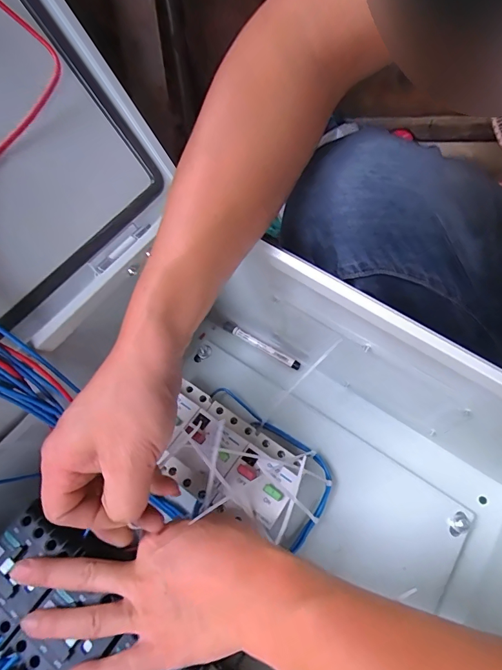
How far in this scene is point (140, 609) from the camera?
0.800 feet

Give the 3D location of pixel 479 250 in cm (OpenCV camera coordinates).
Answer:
(18.0, -6.6, 29.8)

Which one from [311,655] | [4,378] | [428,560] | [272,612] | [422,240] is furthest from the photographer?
[428,560]

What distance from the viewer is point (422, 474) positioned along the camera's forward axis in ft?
1.27

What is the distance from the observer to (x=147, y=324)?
0.767 feet

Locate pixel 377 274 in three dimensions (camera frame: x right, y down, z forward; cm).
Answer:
(10.1, -4.8, 30.3)

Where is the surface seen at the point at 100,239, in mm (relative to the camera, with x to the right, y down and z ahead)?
(-115, -73, 300)

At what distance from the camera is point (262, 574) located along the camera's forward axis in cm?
22.4

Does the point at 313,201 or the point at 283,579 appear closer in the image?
the point at 283,579

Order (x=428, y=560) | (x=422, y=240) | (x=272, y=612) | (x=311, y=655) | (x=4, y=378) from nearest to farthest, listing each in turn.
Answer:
(x=311, y=655), (x=272, y=612), (x=4, y=378), (x=422, y=240), (x=428, y=560)

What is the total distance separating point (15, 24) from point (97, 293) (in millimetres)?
182

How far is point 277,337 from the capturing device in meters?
0.45

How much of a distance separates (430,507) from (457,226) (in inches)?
10.60

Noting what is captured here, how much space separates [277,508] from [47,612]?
0.563ft

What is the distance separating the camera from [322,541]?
362 millimetres

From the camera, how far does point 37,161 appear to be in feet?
0.92

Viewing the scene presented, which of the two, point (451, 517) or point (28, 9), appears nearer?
point (28, 9)

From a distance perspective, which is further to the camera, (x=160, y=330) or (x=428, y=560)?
(x=428, y=560)

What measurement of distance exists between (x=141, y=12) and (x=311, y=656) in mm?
787

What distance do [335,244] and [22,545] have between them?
0.32m

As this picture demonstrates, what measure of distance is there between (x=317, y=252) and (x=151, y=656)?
0.31 meters

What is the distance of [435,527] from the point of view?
14.37 inches

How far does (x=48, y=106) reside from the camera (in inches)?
10.03
